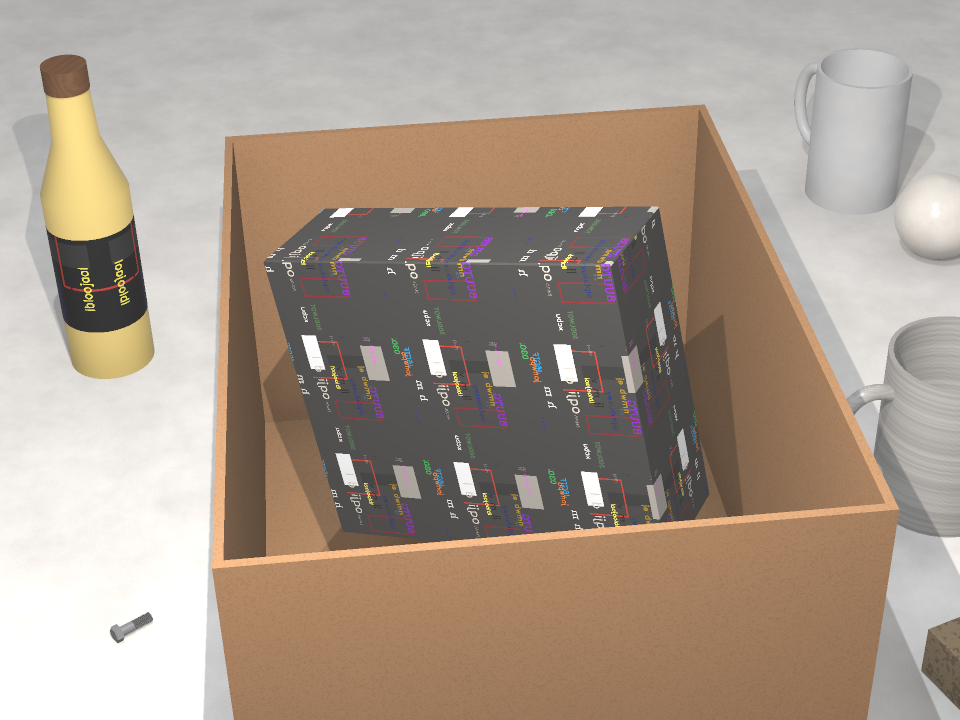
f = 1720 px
what depth is the bolt at (129,627) at
[A] 1.80 meters
[B] 1.01 meters
[C] 0.57 meters
=> B
From the ball at (930,216), how far is the mug at (854,128)?
[A] 0.05 meters
[B] 0.10 meters
=> B
Which has more distance from the camera: the spot at pixel (237,82) or the mug at (854,128)?
[A] the mug at (854,128)
[B] the spot at pixel (237,82)
=> B
In three-dimensional space, how far apart are the bolt at (129,627) and the spot at pixel (882,669)?
[A] 1.09 meters
[B] 0.44 meters
[C] 0.28 meters
[D] 0.69 meters
=> B
What's the range from the camera to the spot at pixel (411,18)?
[A] 1.74 meters
[B] 3.55 meters
=> A
Which has more distance from the camera: the spot at pixel (882,669) or the spot at pixel (800,175)?
[A] the spot at pixel (800,175)
[B] the spot at pixel (882,669)
=> A
the depth at the spot at pixel (872,90)?
[A] 1.34 meters
[B] 0.66 meters
=> A
What's the distance to the ball at (930,216) from the camera position?
[A] 1.86 meters
[B] 1.30 meters
[C] 2.66 meters
[D] 3.80 meters
=> B
